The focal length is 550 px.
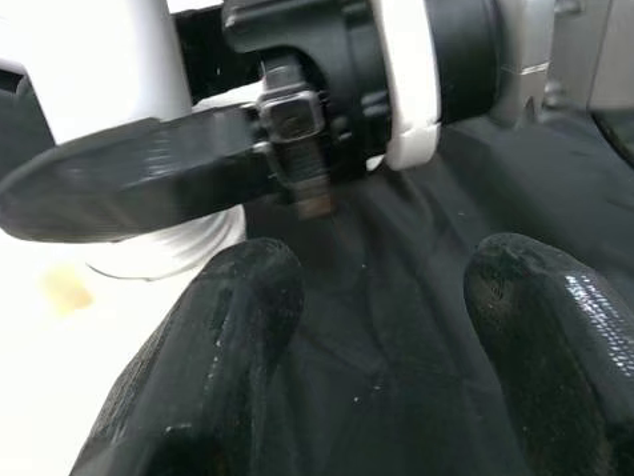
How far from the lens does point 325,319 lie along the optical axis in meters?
0.204

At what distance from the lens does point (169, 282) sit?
18.2 cm

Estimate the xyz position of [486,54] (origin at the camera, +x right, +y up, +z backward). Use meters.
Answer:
(0.042, 0.045, -0.130)

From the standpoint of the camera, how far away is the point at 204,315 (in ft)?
0.231

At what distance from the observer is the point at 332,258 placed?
0.735ft

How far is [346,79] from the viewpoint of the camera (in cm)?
12.3

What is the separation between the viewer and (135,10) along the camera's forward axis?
0.412ft

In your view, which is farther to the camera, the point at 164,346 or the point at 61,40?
the point at 61,40

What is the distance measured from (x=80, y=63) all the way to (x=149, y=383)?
9.3 cm

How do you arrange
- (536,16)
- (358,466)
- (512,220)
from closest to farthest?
1. (536,16)
2. (358,466)
3. (512,220)

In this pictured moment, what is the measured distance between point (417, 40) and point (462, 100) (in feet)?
0.076

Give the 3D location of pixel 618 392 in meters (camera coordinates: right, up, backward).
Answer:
(0.032, -0.017, -0.057)

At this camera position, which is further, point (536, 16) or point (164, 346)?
point (536, 16)

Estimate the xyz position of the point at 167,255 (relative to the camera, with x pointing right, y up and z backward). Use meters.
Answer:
(-0.044, -0.005, -0.163)

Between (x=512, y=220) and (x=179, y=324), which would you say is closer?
(x=179, y=324)

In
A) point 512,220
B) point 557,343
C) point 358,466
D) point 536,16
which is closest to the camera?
point 557,343

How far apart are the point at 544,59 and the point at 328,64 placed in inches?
2.09

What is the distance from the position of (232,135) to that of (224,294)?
5.5 cm

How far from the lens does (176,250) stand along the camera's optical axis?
0.163 m

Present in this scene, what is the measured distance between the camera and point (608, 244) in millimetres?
237

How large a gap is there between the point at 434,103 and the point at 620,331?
7.9 centimetres

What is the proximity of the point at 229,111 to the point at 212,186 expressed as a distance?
0.018 metres

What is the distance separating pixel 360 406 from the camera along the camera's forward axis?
181 mm
